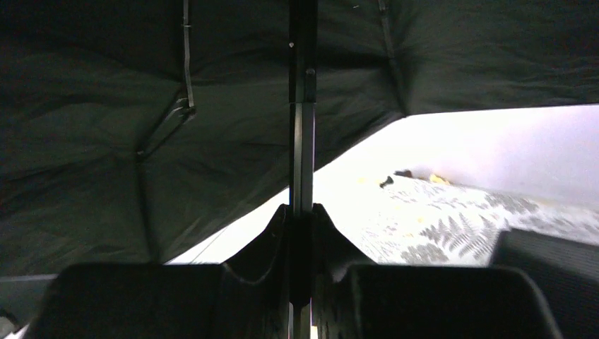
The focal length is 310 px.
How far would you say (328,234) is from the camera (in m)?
0.102

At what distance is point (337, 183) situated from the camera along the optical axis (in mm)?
769

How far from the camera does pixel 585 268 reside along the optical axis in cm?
35.4

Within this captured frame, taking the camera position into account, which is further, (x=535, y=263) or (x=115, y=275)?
(x=535, y=263)

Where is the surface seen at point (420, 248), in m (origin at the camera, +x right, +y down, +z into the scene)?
(0.207, 0.133, 0.533)

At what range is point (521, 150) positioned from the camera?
1.683 ft

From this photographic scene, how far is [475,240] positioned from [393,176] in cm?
24.1

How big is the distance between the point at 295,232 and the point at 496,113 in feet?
1.691

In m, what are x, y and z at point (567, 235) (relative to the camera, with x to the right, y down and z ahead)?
(0.400, 0.094, 0.456)

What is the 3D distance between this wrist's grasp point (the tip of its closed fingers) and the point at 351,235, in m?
0.488

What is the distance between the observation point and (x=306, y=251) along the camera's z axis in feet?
0.366

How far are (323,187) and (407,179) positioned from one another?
20.6cm

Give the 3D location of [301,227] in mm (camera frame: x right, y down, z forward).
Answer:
(0, 20, 113)

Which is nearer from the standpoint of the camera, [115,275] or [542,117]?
[115,275]

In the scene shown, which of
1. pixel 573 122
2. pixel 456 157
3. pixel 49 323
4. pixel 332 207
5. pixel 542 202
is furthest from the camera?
pixel 332 207

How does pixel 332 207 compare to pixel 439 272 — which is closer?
pixel 439 272

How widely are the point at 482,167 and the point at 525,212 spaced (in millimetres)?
109

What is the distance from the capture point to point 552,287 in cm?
35.1

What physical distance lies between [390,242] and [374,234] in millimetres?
38

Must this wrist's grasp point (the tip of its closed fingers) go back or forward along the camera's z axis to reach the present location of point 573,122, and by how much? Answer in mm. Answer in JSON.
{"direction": "forward", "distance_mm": 290}

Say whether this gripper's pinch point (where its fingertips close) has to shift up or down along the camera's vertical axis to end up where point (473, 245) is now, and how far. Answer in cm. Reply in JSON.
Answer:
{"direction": "down", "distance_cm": 10.1}

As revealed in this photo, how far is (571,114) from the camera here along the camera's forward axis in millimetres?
434

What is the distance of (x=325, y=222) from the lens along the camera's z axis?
115 millimetres

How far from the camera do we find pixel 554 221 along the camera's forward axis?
0.483 metres

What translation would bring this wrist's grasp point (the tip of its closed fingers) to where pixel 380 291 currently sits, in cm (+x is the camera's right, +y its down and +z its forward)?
(0.9, -0.6, -11.7)

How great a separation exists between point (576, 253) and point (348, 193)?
42.2cm

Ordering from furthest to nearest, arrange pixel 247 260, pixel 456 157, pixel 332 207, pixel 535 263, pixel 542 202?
pixel 332 207, pixel 456 157, pixel 542 202, pixel 535 263, pixel 247 260
